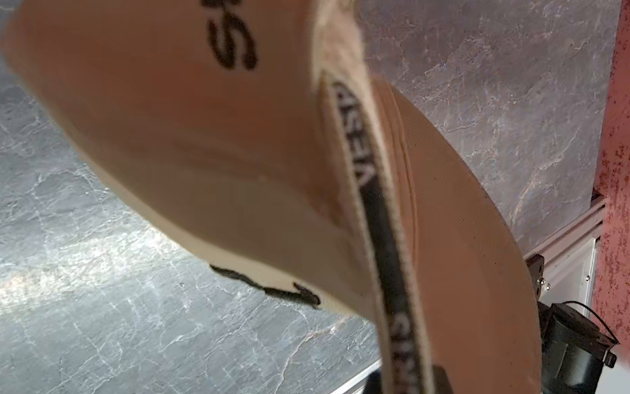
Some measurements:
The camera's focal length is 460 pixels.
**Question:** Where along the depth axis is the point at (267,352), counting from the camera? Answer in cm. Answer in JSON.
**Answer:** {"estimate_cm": 39}

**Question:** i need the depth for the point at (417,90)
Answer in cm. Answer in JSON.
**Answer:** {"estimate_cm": 39}

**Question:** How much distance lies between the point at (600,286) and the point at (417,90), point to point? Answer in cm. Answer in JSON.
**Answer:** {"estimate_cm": 62}

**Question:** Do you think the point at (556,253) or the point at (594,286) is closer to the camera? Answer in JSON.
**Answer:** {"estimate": "point at (556,253)"}

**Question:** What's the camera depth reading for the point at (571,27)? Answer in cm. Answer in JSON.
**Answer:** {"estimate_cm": 50}

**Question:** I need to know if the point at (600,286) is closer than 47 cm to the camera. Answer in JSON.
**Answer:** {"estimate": false}

